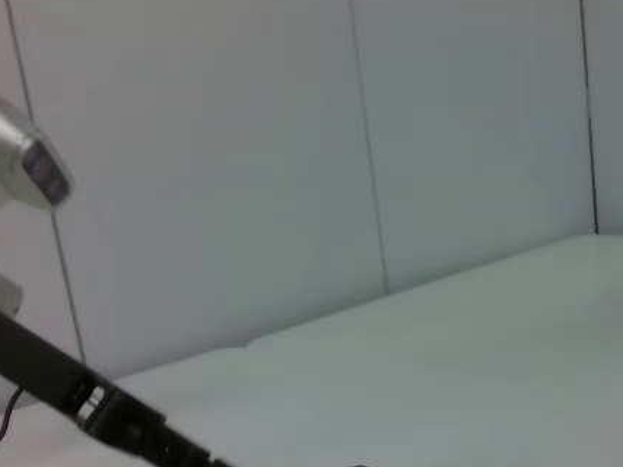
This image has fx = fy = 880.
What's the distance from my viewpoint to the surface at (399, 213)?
Around 106.8 cm.
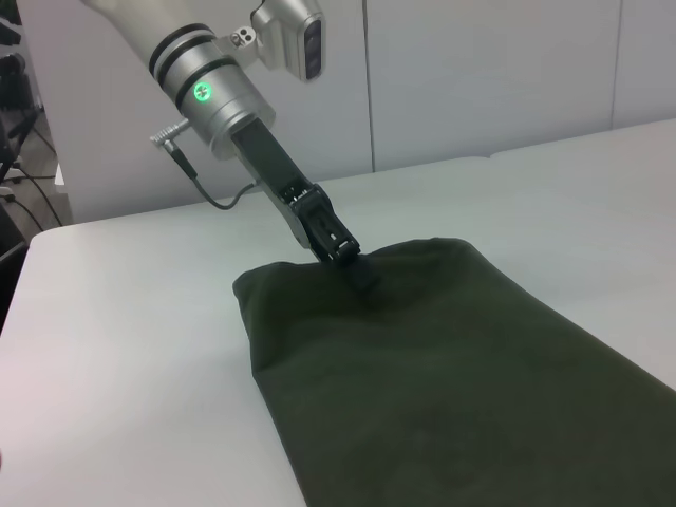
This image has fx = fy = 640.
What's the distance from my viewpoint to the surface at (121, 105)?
Around 76.7 cm.
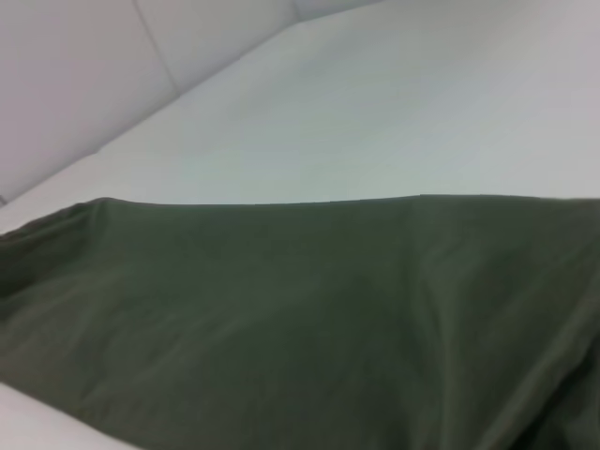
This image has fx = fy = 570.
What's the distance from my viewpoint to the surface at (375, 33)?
Around 92.7 cm.
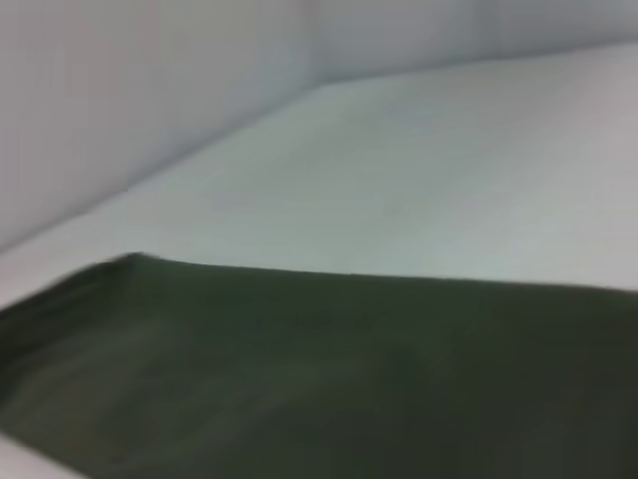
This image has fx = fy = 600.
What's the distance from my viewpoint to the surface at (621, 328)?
Around 34.6 cm.
